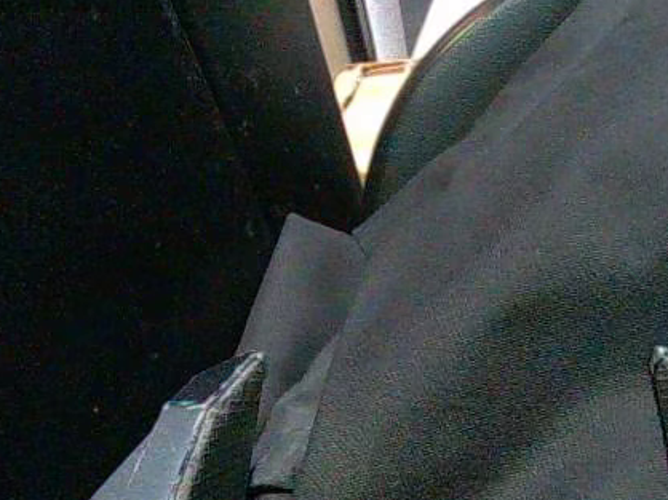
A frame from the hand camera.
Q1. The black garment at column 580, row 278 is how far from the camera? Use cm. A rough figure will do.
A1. 11

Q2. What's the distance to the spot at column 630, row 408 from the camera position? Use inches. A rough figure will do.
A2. 4

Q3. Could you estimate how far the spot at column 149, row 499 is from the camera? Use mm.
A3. 73

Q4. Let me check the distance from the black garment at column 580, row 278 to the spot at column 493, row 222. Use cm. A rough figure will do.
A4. 2

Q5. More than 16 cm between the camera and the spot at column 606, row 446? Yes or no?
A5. No

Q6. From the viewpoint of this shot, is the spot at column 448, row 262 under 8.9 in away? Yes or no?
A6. Yes

